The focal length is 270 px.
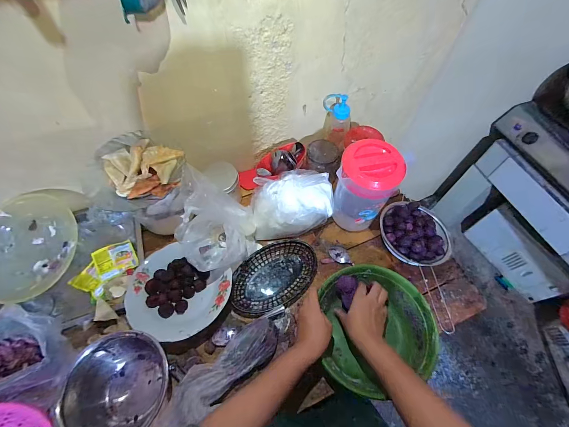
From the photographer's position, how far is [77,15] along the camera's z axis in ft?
1.354

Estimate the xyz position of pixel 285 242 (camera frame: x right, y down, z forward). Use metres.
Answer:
(0.003, 0.071, 0.676)

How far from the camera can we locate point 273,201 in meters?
0.645

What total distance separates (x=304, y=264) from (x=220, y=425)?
1.235 feet

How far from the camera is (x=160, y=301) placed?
0.582 metres

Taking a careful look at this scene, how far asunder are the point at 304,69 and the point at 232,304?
558mm

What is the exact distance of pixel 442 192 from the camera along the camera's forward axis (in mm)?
1587

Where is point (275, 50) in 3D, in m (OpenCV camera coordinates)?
(-0.018, -0.333, 0.561)

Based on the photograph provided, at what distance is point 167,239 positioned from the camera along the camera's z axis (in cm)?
73.7

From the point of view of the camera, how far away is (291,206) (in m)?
0.639

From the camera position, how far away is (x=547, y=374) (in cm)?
126.5

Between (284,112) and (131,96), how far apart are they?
1.105 ft

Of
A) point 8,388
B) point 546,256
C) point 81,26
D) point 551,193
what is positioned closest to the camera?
point 81,26

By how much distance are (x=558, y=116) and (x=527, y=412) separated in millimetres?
1270

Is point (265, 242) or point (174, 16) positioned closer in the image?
point (174, 16)

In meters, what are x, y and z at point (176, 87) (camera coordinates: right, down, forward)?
(-0.215, -0.252, 0.557)

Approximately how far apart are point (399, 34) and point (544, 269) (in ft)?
4.474

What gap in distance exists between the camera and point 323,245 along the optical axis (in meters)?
0.712

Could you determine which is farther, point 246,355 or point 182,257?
point 182,257

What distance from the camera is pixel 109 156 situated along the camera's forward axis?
552mm

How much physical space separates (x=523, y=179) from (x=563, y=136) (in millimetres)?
193

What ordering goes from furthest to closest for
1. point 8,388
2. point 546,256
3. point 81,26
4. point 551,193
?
point 546,256 → point 551,193 → point 8,388 → point 81,26

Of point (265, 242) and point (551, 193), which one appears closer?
point (265, 242)
